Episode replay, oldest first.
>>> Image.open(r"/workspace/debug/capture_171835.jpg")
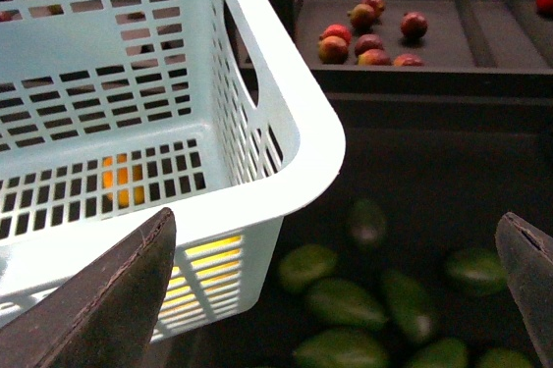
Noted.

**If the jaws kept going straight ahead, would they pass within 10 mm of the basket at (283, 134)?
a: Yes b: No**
b

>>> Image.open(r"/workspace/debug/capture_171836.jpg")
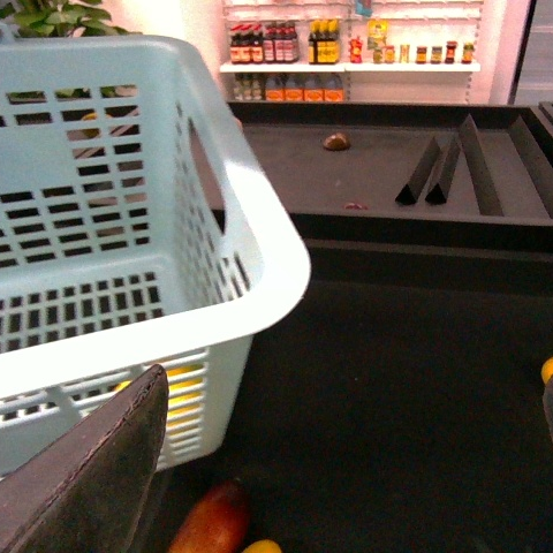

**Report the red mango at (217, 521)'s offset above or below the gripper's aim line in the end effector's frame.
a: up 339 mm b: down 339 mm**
b

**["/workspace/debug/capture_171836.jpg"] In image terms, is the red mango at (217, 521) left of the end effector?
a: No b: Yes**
b

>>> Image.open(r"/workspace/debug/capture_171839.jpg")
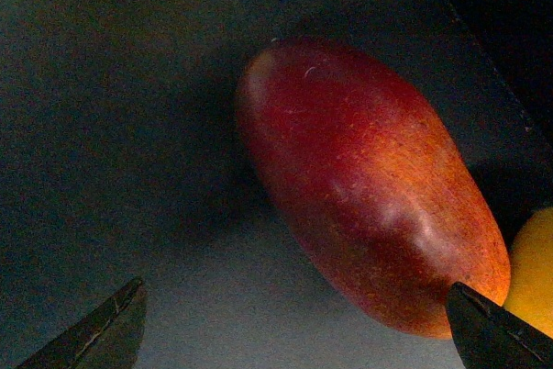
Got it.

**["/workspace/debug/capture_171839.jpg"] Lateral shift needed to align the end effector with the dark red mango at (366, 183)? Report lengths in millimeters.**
Right 19 mm.

